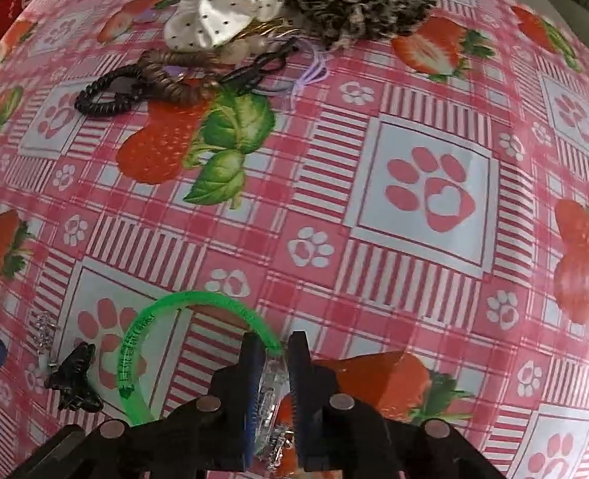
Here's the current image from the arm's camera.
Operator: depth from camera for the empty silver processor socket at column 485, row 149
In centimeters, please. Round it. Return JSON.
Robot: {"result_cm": null}
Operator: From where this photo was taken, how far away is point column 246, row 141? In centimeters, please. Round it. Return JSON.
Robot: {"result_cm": 16}
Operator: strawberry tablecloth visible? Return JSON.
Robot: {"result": true}
